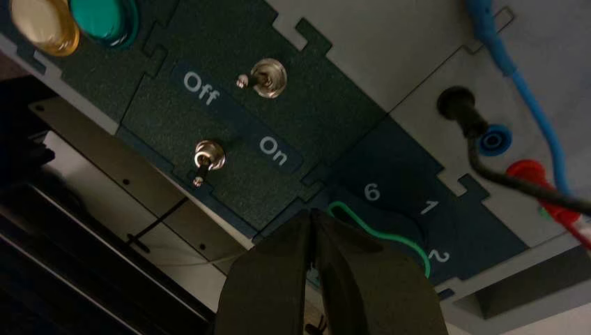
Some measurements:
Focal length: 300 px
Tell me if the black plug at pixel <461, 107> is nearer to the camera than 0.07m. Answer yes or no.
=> No.
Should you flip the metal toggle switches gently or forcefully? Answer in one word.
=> Gently
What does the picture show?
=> A dark and grey control panel with two metal toggle switches, round yellow and green buttons or lights, and plugged-in cables is seen from above your dark gripper fingers.
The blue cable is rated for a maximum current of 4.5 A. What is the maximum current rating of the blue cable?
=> 4.5 A
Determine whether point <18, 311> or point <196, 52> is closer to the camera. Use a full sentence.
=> Between point <18, 311> and point <196, 52>, the one that comes first in depth is point <196, 52>.
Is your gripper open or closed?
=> Your gripper looks closed.
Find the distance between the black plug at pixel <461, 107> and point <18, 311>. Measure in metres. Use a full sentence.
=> In the real scene, the black plug at pixel <461, 107> and point <18, 311> are separated by 0.364m, point to point.
